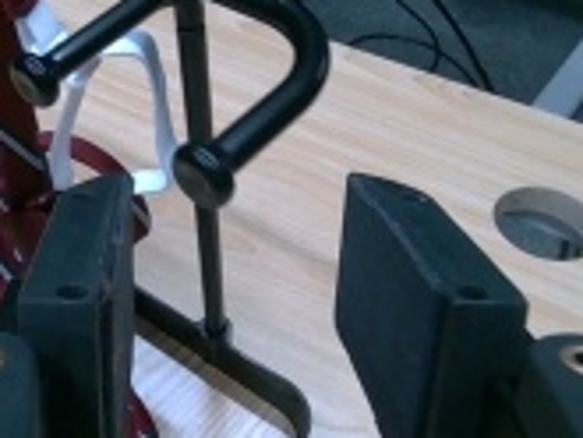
Need the closer of the surface at <259, 273> and the surface at <446, 51> to the camera. surface at <259, 273>
Determine whether the surface at <425, 291> is positioned at a distance of less than 20 centimetres from the camera. (Y/N) Y
Going by depth from the camera, is the surface at <90, 132> the nearer one relative to the surface at <181, 319>? (Y/N) N
Does the gap between the lens and the surface at <185, 302> exceed 20 centimetres? (Y/N) Y
From this vantage point, how far off is the surface at <227, 51> (centimetres)? Just the number. 48.2
Give an estimate of the distance between the surface at <227, 51> and the surface at <185, 302>. I need it in centimetres. Just the number. 19.8
